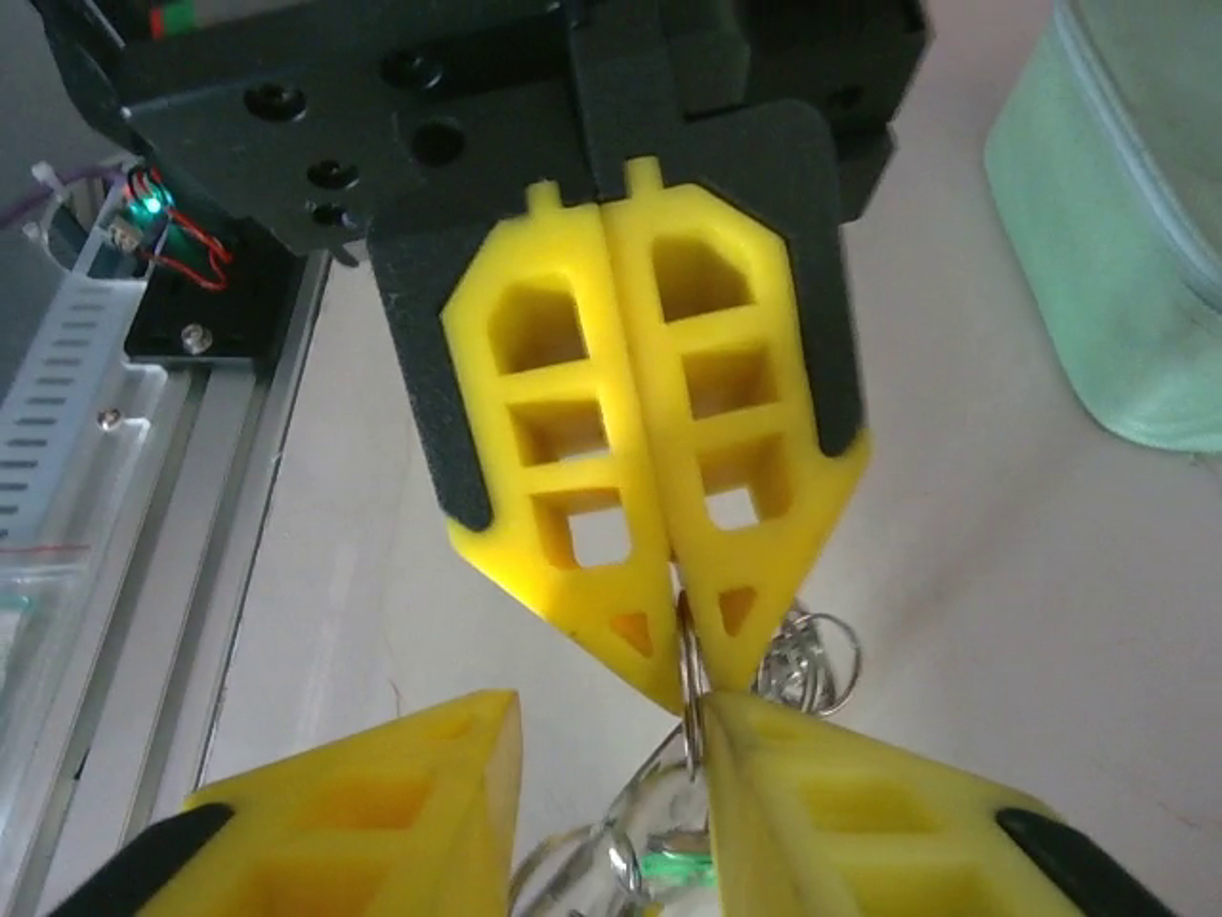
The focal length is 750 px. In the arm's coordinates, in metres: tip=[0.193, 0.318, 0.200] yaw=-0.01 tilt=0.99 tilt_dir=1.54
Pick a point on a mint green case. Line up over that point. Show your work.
Mint green case: at (1104, 142)
Spot straight below the gripper: (592, 825)
Offset right in the picture: about 0.209 m
Offset up in the picture: about 0.256 m
Picture right, in the arm's axes = (cos(yaw), sin(yaw)) = (cos(-0.01), sin(-0.01)) = (1.000, -0.010)
Picture up, in the arm's axes = (-sin(yaw), cos(yaw)) = (0.010, 1.000)
Move = offset right * picture right + offset up * picture up = 0.209 * (1.000, -0.010) + 0.256 * (0.010, 1.000) = (0.212, 0.254) m
Target = tip + move = (0.193, 0.318) + (0.212, 0.254) = (0.405, 0.572) m
Length of the move = sqrt(0.212^2 + 0.254^2) = 0.331 m
Lined up before the move (within 0.02 m)? 0.331 >= 0.02, so no
